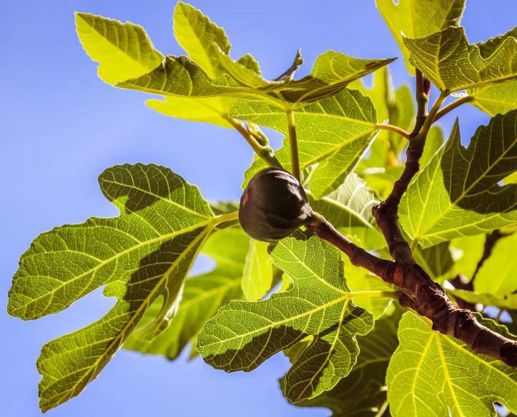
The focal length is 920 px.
Input: ok so the lobed leaf at column 117, row 264 or the leaf midrib at column 108, row 262, which is the big one
Output: The lobed leaf is larger.
Input: need width of the ripe fig fruit at column 273, row 206
Output: roughly 4.1 cm
Input: Give the depth of the yellow-green leaf at column 116, row 47 relative to the camera.
Output: Around 58.7 cm.
Input: Report the depth value at the green leaf at column 247, row 82.
Output: 50.2 cm from the camera.
Input: Please determine how far apart the lobed leaf at column 117, row 264 and the green leaf at column 247, row 82 are.
Output: My estimate is 14.3 cm.
